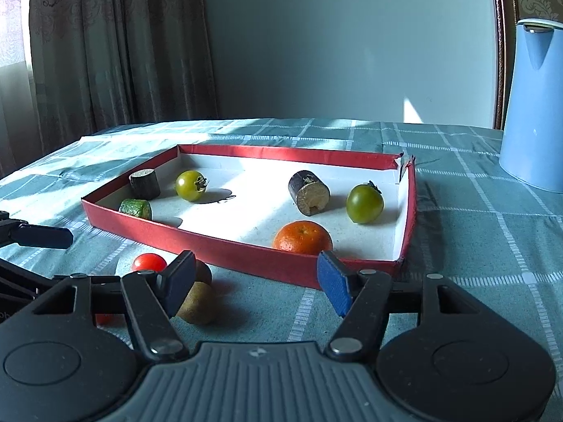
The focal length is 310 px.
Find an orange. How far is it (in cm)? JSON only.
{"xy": [300, 236], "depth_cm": 20.9}
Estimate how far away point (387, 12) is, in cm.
87.2
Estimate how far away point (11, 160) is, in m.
0.77
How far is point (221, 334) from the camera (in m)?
0.17
